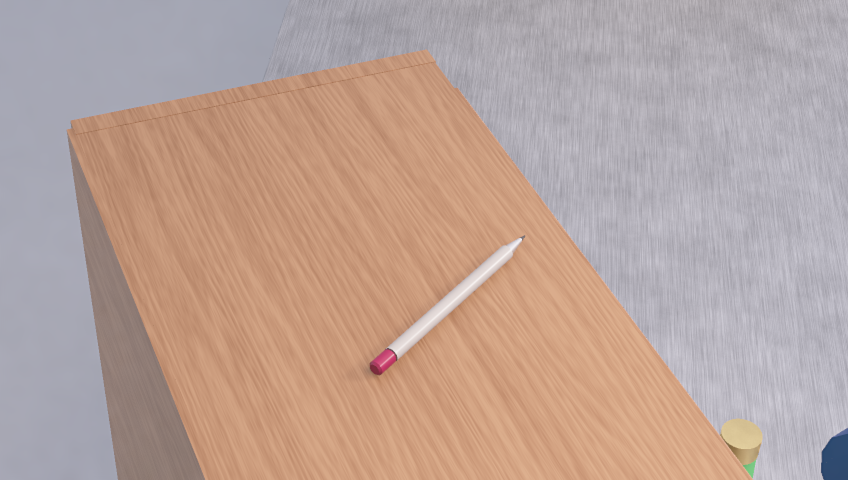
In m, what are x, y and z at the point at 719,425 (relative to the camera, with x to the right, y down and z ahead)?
(0.279, 0.175, 1.410)

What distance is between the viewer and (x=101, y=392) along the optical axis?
2557mm

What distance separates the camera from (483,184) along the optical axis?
2.473ft

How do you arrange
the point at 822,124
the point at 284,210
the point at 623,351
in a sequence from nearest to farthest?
the point at 623,351 < the point at 284,210 < the point at 822,124

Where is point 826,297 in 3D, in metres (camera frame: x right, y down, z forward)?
(0.419, 0.060, 1.555)

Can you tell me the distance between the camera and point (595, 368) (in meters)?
0.66

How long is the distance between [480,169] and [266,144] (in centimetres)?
11.2

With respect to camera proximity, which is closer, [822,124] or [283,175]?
[283,175]

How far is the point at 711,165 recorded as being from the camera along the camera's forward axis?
1.72 metres

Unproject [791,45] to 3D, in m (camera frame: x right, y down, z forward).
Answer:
(0.474, -0.251, 1.928)

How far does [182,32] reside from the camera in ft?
11.27

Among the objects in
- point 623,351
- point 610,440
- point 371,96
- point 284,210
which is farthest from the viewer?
point 371,96

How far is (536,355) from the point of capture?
2.167ft

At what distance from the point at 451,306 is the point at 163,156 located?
18.4 cm

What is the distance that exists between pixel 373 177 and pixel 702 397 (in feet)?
2.51

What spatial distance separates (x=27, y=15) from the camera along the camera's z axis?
346.9 centimetres

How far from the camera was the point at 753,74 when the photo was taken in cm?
187.2

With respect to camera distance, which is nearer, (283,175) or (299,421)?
(299,421)

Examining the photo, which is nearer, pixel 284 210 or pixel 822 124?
pixel 284 210

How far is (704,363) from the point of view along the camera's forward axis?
1.47 m

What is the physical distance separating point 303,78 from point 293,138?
5.5cm

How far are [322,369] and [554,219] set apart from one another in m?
0.17

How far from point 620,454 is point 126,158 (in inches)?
11.90
